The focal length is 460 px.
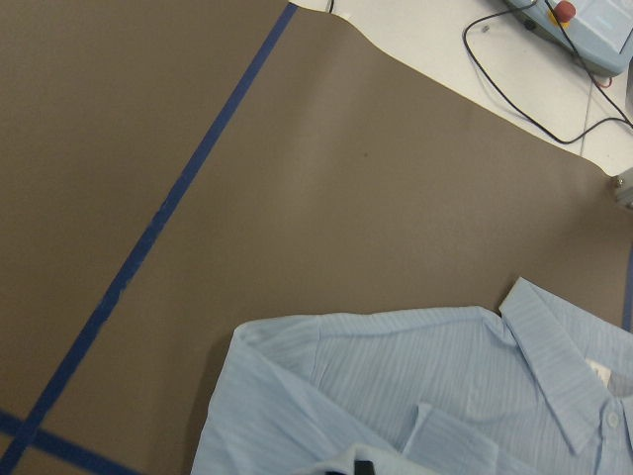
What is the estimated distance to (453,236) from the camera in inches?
15.60

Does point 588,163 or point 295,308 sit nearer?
point 295,308

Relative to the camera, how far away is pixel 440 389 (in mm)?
343

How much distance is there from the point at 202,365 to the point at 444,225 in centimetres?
22.9

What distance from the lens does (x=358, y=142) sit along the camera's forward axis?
0.403 m

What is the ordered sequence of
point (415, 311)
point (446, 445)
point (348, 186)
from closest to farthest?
point (446, 445) → point (415, 311) → point (348, 186)

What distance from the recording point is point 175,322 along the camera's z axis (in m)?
0.310

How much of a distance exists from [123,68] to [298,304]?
233mm

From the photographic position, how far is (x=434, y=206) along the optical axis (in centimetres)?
40.1

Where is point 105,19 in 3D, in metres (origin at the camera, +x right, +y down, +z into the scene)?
(-0.174, -0.182, 0.377)

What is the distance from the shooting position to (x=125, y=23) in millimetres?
381

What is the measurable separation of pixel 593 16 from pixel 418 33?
0.294 m

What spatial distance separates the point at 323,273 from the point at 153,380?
139mm

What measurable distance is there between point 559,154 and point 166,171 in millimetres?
377

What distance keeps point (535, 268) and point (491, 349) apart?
93 mm

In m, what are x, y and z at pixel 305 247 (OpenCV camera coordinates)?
(-0.009, 0.006, 0.355)

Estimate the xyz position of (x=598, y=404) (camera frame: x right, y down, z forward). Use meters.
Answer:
(0.229, 0.134, 0.373)

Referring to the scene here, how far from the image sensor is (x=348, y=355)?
33.4 centimetres

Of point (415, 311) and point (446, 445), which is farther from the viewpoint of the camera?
point (415, 311)

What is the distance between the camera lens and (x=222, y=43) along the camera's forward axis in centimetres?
40.0

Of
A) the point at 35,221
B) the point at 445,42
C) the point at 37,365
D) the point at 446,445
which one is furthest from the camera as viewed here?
the point at 445,42

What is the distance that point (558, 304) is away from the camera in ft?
1.308
